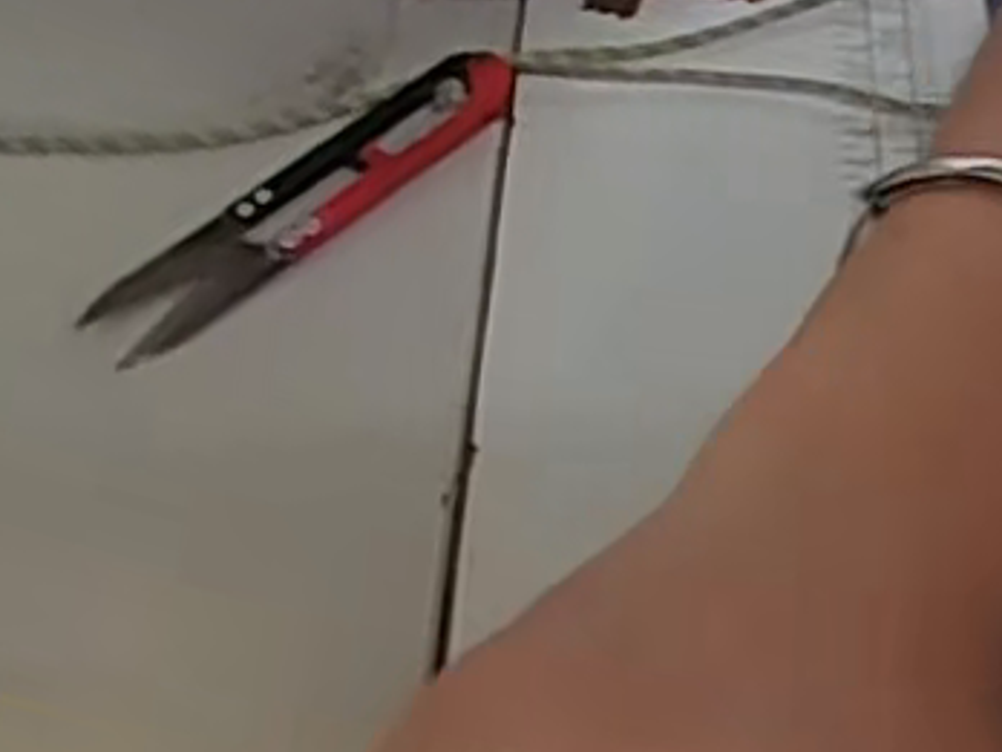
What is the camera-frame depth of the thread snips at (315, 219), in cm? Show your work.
Opposite edges: (86, 330), (489, 53)
Actual size parallel to the image plane ≈ 10.2 cm
Apparent size = √((489 − 86)² + (330 − 53)²) = 489 px
Focal length ≈ 1750 px
Distance from the camera = focal length × actual size ÷ apparent size = 1750 × 10.2 ÷ 489 = 36.5 cm
